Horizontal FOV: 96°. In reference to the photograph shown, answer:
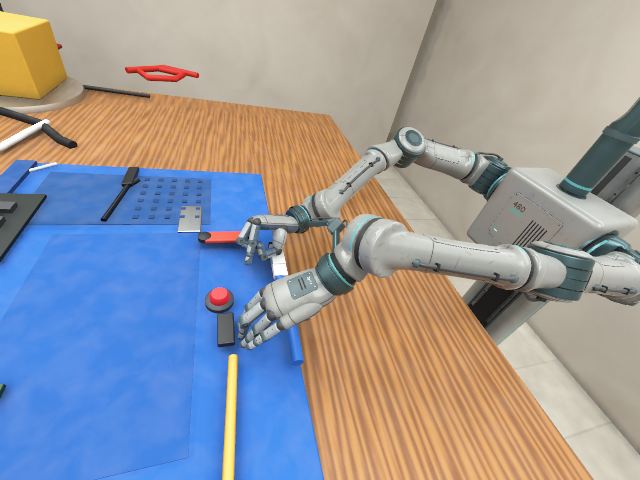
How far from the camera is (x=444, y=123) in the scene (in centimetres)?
228.6

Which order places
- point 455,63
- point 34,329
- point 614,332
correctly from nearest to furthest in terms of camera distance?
point 34,329 < point 614,332 < point 455,63

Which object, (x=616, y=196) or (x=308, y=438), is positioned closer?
(x=308, y=438)

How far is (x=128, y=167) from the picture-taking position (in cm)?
81.7

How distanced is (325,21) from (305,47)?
21.8 cm

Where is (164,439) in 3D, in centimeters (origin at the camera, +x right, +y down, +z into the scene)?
(-20.4, 26.2, 38.1)

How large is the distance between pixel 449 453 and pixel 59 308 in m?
0.667

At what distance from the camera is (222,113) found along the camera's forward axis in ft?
4.159

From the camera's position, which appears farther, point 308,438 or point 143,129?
point 143,129

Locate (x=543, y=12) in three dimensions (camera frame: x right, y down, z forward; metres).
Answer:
(1.210, -1.231, 1.573)

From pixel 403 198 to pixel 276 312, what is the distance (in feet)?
7.552

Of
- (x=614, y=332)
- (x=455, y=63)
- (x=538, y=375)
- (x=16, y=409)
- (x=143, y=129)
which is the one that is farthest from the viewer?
(x=455, y=63)

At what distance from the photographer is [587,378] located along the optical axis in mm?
1418

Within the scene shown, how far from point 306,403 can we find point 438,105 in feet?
8.256

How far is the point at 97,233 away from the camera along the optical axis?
0.618m

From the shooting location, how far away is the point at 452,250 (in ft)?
1.305

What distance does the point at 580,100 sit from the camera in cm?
142.0

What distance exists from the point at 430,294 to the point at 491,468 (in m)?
0.333

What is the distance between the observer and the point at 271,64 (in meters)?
2.214

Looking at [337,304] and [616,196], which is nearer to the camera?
[337,304]

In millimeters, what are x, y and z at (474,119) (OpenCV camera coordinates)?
(1071, -836, 2015)

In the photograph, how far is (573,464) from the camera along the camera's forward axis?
471mm

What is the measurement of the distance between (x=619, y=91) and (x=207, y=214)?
1.795 m
